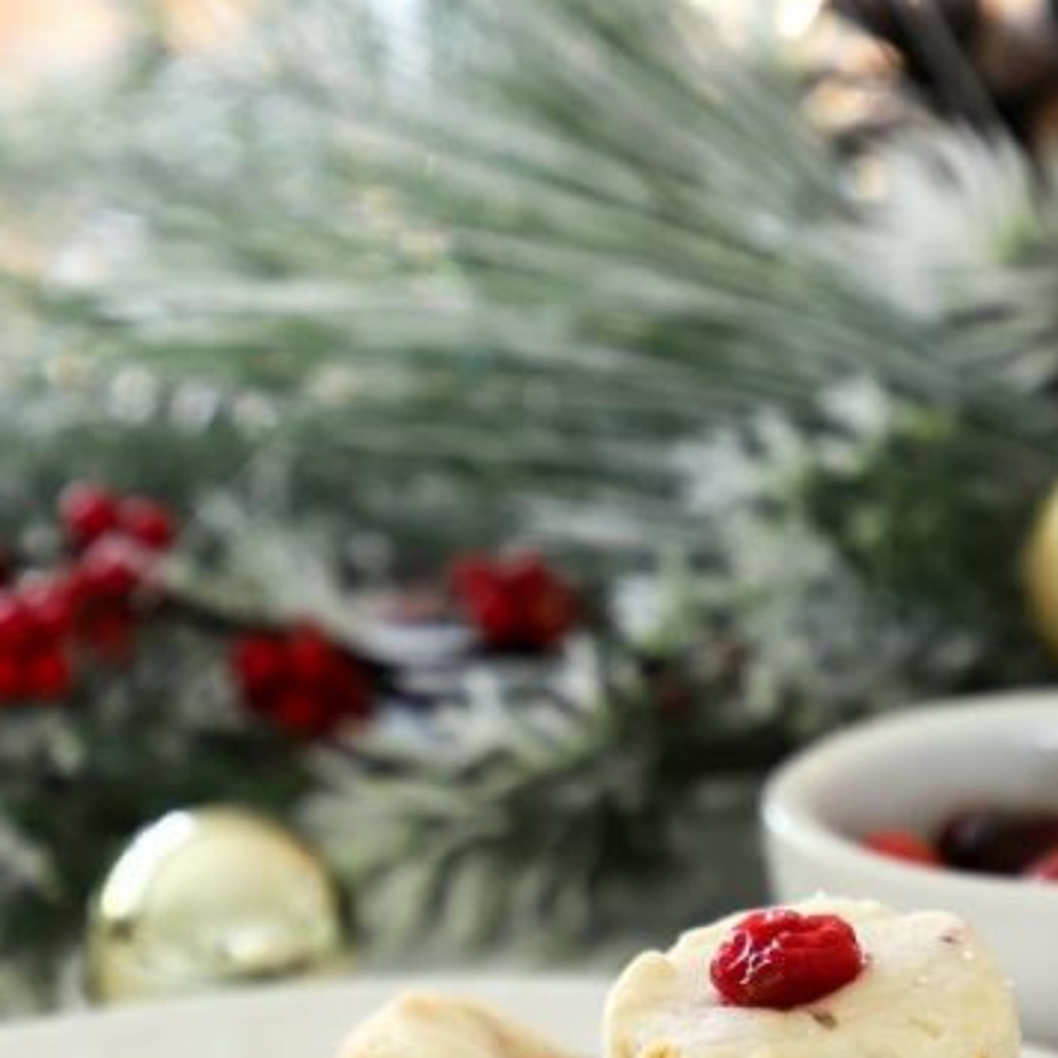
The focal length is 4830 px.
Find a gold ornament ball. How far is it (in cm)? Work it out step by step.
Position in the image: (209, 907)
Endpoints: (90, 934), (331, 881)
Size in pixels = sqrt((331 - 90)^2 + (934 - 881)^2) = 247 px
Physical size ≈ 3.4 cm
Depth = focal length * physical size / size in pixels = 4830 * 3.4 / 247 = 66.5 cm
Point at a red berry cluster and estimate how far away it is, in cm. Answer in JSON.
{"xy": [87, 592], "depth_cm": 74.3}
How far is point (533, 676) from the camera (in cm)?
73.2
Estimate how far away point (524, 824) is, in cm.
70.6
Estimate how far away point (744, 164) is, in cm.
78.7
